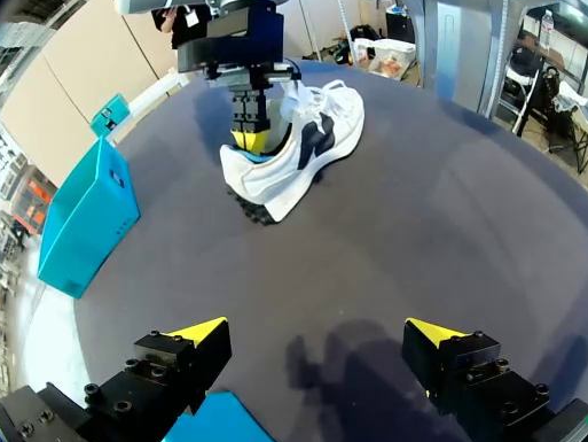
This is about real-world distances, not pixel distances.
Euclidean the spot at pixel x=491, y=238–the spot at pixel x=359, y=36 = 2630 mm
the spot at pixel x=305, y=100 distance to camera = 300 mm
the spot at pixel x=391, y=106 camera distance = 421 mm
farther object (the spot at pixel x=491, y=238 | the spot at pixel x=355, y=41) = The spot at pixel x=355, y=41
depth order the spot at pixel x=359, y=36 vs the spot at pixel x=397, y=233 - farther = The spot at pixel x=359, y=36
the spot at pixel x=351, y=253 ↔ the spot at pixel x=355, y=41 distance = 2583 mm
the spot at pixel x=351, y=253 distance from lens = 290 mm
